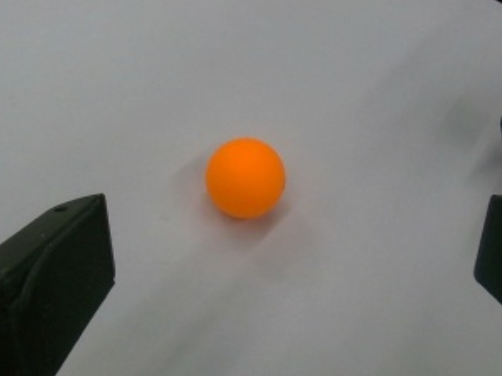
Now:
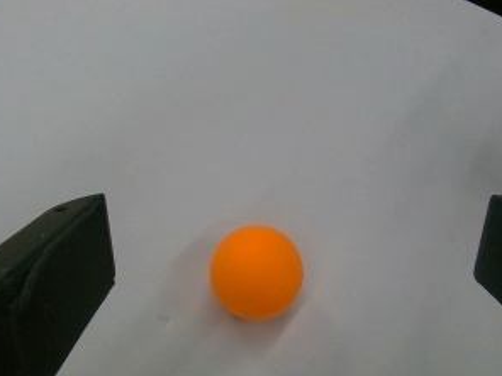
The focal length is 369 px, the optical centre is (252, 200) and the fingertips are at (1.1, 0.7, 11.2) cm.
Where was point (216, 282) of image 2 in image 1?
[209, 183]
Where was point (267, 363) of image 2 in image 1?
[252, 257]
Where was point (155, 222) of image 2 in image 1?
[157, 145]
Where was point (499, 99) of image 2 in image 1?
[475, 64]
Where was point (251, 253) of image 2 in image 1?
[241, 157]
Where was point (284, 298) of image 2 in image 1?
[268, 199]
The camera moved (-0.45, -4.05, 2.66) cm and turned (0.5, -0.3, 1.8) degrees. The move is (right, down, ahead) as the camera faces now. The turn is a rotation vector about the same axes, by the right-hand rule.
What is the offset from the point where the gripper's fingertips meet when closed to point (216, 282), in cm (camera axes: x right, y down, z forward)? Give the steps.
Match in image 1: (209, 183)
Lens distortion: small
Corrected for the turn = (209, 183) rotated by (-0.5, 0.3, -1.8) degrees = (211, 188)
Shift in y = 188 - 282 = -94 px
Pixels from centre = 188 - 200 = -12 px
Depth = (focal length * move down - pixels from centre * move ahead) / shift = (369 * (-4.05) - (-12) * 2.66) / (-94) = (-1494.45 - (-31.92)) / (-94) = -1462.53 / (-94) = 15.6 cm
Right of the camera = (x - centre x) * depth / focal length = (216 - 252) * 15.6 / 369 = -1.5 cm
Down from the camera = (y - centre y) * depth / focal length = (282 - 200) * 15.6 / 369 = 3.5 cm
Offset = (right, down, depth) - fingertips = (-1.5, 3.5, 15.6) - (1.1, 0.7, 11.2) = (-2.6, 2.8, 4.4) cm
Is that point where the fingertips would close? no
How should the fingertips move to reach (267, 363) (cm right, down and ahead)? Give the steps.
Match in image 1: (252, 257)
Lens distortion: small
Corrected for the turn = (252, 257) rotated by (-0.5, 0.3, -1.8) degrees = (256, 260)
Shift in y = 260 - 363 = -103 px
Pixels from centre = 260 - 200 = 60 px
Depth = (focal length * move down - pixels from centre * move ahead) / shift = (369 * (-4.05) - 60 * 2.66) / (-103) = (-1494.45 - 159.6) / (-103) = -1654.05 / (-103) = 16.1 cm
Right of the camera = (x - centre x) * depth / focal length = (267 - 252) * 16.1 / 369 = 0.7 cm
Down from the camera = (y - centre y) * depth / focal length = (363 - 200) * 16.1 / 369 = 7.1 cm
Offset = (right, down, depth) - fingertips = (0.7, 7.1, 16.1) - (1.1, 0.7, 11.2) = (-0.4, 6.4, 4.9) cm
Is that point where the fingertips would close? no
